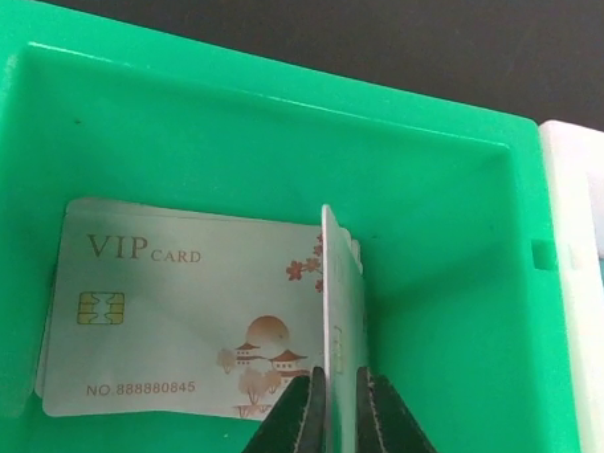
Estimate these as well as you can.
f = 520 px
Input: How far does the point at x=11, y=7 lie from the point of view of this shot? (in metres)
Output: 0.092
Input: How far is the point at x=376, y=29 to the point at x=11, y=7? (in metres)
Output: 0.162
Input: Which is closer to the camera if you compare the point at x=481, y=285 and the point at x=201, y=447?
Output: point at x=481, y=285
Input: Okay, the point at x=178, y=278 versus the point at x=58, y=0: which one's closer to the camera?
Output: point at x=178, y=278
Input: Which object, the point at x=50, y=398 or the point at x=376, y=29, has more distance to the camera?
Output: point at x=376, y=29
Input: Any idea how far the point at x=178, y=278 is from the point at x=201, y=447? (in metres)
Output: 0.048
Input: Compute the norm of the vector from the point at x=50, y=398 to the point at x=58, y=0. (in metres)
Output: 0.133
